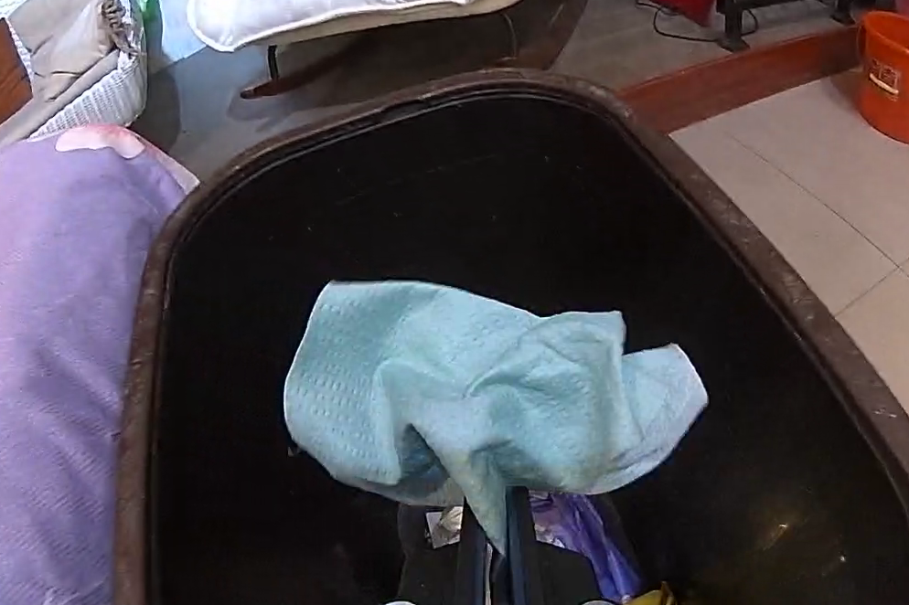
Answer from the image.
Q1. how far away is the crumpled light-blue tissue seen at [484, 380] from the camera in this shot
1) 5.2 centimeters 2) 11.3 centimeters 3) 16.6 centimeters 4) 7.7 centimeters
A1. 2

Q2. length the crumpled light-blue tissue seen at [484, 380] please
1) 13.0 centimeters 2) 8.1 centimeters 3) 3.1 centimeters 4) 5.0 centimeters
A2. 2

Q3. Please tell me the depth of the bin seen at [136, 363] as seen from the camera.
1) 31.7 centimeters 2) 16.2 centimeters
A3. 2

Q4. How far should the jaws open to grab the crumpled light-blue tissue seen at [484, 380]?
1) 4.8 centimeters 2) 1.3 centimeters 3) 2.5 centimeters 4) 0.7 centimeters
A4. 1

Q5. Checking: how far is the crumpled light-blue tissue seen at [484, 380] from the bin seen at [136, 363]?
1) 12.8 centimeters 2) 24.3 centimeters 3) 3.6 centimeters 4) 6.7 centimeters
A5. 1

